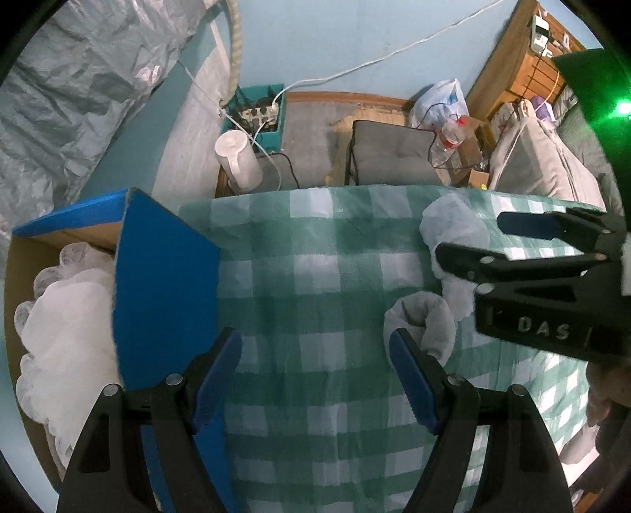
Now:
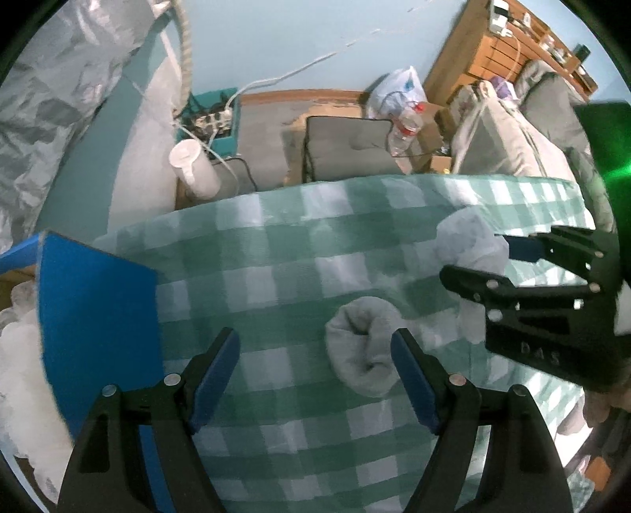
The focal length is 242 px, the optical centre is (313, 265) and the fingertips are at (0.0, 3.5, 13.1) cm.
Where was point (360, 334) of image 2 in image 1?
[415, 325]
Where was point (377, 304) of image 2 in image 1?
[433, 299]
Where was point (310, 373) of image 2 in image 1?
[363, 358]
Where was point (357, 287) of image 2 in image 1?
[412, 284]
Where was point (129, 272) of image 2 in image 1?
[199, 244]
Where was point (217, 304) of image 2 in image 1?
[282, 286]
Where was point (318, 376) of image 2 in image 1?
[370, 361]
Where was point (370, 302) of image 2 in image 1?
[427, 296]
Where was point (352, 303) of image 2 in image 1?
[409, 296]
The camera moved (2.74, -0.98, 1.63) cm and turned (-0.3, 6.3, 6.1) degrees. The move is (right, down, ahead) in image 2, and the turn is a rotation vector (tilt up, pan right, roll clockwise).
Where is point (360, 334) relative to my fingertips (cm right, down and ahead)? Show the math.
In image 1: (415, 325)
Lens distortion: too large to triangulate
Depth by eye ≈ 14.6 cm
Right of the camera ≈ 2.9 cm
Down from the camera ≈ 4.4 cm
Offset = (right, down, depth) − fingertips = (2.9, 4.4, 14.6) − (0.0, 3.5, 13.1) = (2.9, 0.9, 1.5) cm
Would closing now pinch that exact spot? maybe
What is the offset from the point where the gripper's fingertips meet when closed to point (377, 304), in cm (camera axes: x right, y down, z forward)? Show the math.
In image 1: (433, 299)
Lens distortion: too large to triangulate
Depth by eye ≈ 13.9 cm
Right of the camera ≈ 3.8 cm
Down from the camera ≈ 2.4 cm
Offset = (right, down, depth) − fingertips = (3.8, 2.4, 13.9) − (0.0, 3.5, 13.1) = (3.8, -1.1, 0.8) cm
Would closing now pinch that exact spot? maybe
